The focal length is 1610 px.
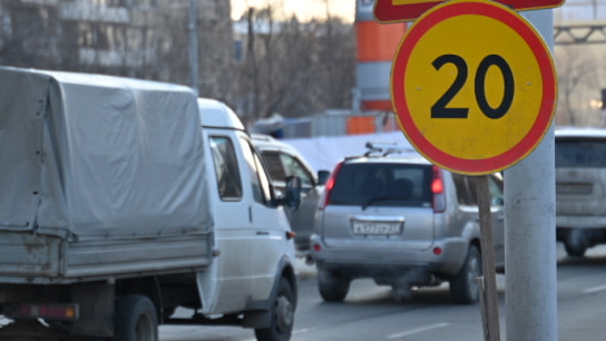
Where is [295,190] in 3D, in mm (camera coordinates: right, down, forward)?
(-72, 193, 15922)

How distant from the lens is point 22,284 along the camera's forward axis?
496 inches

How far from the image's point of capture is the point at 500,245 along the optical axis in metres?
21.9

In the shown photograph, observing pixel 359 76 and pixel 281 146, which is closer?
pixel 281 146

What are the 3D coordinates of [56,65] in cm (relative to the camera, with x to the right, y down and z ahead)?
(-900, -384, 5877)

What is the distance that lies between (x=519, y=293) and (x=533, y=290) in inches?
2.5

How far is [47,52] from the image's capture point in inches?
2363

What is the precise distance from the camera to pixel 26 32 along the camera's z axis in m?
56.5

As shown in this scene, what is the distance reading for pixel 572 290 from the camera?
21574 mm

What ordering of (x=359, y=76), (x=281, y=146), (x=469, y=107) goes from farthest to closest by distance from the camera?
(x=359, y=76) > (x=281, y=146) > (x=469, y=107)

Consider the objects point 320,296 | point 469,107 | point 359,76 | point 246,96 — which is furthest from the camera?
point 246,96

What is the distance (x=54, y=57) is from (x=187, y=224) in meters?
47.9

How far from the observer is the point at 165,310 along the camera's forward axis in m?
14.7

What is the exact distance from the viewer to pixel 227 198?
49.3ft

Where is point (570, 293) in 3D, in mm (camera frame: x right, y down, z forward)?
(3485, 1603, 21041)

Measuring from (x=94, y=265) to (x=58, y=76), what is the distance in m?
1.64

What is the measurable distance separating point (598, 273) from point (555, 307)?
17472mm

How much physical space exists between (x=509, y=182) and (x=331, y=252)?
12582mm

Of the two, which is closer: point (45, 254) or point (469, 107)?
point (469, 107)

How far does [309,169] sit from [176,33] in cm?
5056

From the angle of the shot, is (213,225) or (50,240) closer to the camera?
(50,240)

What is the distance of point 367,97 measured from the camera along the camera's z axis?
206 feet

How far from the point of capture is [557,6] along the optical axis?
20.9 feet
